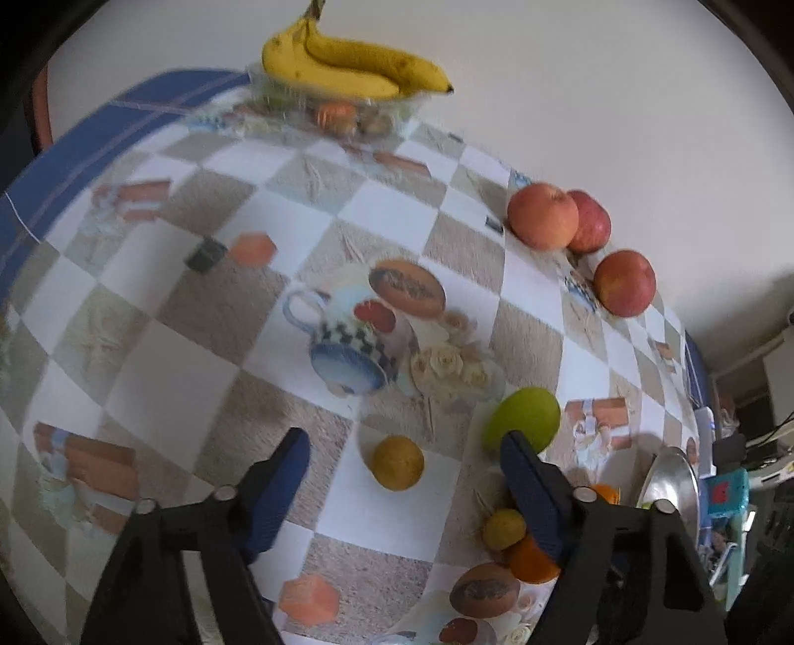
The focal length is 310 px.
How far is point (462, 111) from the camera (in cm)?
29.7
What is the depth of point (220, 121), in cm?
20.9
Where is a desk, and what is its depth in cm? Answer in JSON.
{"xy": [149, 318], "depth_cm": 13.0}
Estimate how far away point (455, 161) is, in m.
0.301
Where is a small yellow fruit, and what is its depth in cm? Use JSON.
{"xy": [397, 462], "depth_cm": 13.3}
